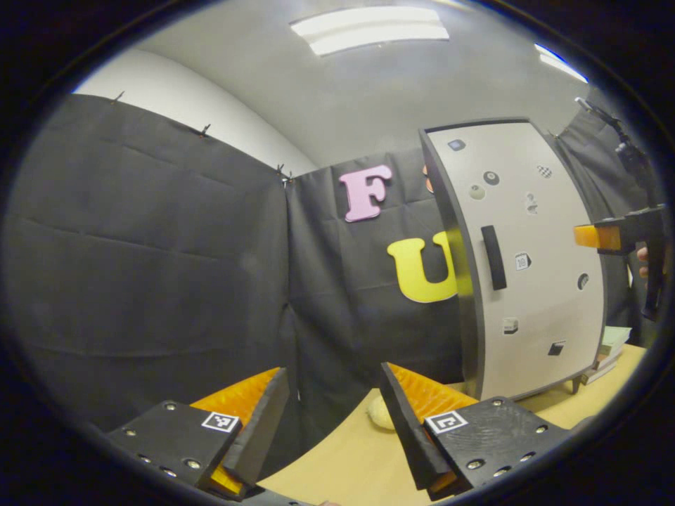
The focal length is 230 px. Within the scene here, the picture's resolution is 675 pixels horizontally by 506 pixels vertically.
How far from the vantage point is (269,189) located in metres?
1.272

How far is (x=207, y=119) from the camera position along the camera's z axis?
1188 millimetres

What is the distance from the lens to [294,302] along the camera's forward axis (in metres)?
1.113

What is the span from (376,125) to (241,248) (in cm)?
225.2

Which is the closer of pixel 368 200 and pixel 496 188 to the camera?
pixel 496 188

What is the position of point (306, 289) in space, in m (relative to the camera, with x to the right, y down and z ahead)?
(-0.158, 0.212, 1.115)

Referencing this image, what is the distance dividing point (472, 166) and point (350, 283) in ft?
2.534

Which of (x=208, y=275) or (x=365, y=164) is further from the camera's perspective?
(x=365, y=164)

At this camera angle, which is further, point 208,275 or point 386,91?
point 386,91

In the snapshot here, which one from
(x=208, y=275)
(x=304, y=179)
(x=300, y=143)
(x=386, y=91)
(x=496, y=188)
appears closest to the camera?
(x=496, y=188)

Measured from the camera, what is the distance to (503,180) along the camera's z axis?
46.5 cm

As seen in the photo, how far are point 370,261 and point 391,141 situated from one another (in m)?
2.251

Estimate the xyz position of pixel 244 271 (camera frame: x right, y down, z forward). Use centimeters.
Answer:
(-40.8, 9.2, 92.1)

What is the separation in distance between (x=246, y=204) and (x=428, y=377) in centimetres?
130.5

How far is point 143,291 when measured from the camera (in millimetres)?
488

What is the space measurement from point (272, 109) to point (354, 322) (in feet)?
7.747

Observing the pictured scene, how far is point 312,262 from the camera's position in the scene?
114.9 cm

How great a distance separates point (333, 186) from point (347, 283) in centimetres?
64.6

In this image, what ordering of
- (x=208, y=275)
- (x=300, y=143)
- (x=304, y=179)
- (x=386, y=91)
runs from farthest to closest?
(x=300, y=143)
(x=386, y=91)
(x=304, y=179)
(x=208, y=275)

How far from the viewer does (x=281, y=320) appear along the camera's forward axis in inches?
40.86

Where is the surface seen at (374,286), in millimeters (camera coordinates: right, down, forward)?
(170, 175, 1014)

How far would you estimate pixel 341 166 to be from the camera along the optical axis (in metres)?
1.306

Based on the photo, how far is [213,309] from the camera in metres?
0.718
